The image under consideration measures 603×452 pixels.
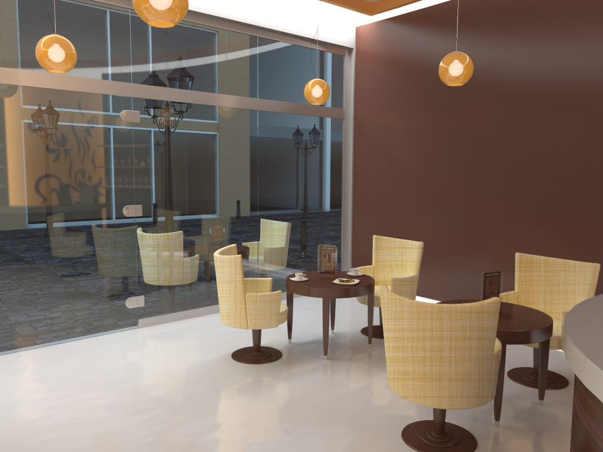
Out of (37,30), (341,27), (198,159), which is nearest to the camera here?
(37,30)

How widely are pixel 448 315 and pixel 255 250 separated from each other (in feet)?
13.3

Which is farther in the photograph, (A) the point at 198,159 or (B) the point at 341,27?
(B) the point at 341,27

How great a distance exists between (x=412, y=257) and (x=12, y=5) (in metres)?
4.58

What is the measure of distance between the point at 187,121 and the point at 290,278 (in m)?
2.25

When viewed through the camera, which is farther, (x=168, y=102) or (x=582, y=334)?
(x=168, y=102)

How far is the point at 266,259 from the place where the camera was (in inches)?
270

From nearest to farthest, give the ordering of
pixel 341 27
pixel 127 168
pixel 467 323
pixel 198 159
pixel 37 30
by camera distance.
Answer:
pixel 467 323
pixel 37 30
pixel 127 168
pixel 198 159
pixel 341 27

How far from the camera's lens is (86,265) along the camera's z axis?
5328mm

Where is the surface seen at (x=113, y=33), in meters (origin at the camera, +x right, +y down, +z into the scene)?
(-1.91, -1.96, 5.32)

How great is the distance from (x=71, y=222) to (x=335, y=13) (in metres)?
4.39

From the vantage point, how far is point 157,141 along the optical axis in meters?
5.73

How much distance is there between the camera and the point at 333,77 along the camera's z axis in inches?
291

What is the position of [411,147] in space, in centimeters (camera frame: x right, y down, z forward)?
(144, -103, 687)

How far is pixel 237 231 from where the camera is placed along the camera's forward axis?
21.4ft

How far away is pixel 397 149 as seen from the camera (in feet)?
23.1

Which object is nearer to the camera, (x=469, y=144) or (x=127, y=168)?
(x=127, y=168)

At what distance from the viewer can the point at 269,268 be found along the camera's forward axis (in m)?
6.91

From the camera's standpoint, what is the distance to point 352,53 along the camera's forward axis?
7.51 metres

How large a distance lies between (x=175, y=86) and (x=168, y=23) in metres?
3.03

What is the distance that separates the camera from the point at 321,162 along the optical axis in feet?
24.2

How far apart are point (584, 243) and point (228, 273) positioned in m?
3.48

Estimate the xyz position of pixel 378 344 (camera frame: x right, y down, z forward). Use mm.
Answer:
(775, 1196, 5264)
